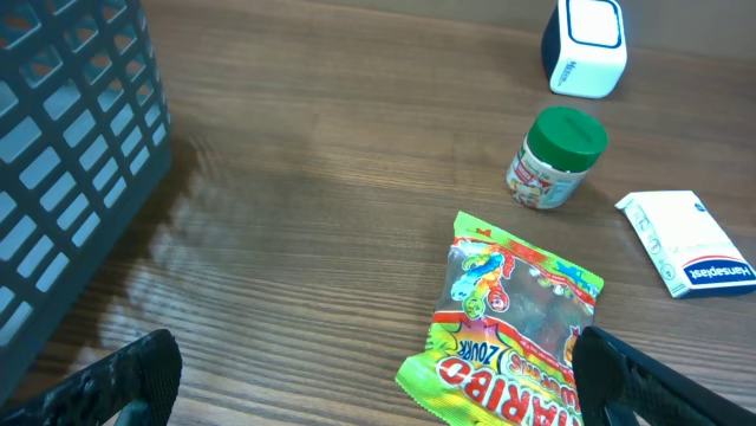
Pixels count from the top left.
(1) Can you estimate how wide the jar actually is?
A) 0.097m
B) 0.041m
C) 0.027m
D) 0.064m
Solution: D)
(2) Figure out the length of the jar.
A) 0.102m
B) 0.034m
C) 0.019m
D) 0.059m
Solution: A)
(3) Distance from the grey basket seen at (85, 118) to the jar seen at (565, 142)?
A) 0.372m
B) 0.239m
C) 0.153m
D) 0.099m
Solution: A)
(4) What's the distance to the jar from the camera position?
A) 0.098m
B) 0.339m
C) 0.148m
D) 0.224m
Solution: B)
